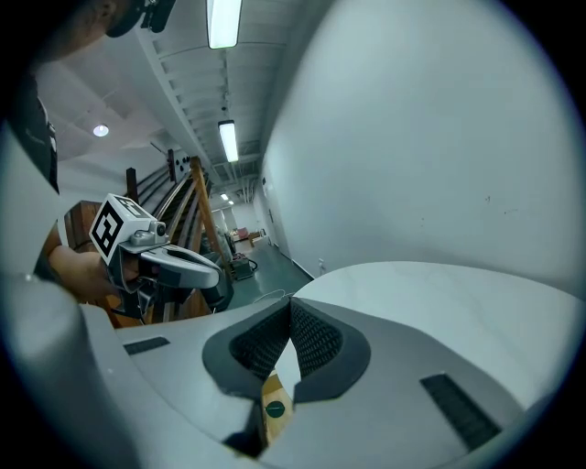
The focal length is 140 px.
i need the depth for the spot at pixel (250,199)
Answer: Approx. 419.9 centimetres
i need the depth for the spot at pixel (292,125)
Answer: Approx. 117.2 centimetres
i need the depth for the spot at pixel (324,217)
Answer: Approx. 116.2 centimetres
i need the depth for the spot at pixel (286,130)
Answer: Approx. 132.2 centimetres
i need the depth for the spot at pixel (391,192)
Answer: Approx. 53.4 centimetres
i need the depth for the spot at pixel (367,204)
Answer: Approx. 69.2 centimetres
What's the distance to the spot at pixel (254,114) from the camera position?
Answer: Approx. 167.1 centimetres
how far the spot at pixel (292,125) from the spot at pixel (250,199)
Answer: Approx. 330.9 centimetres
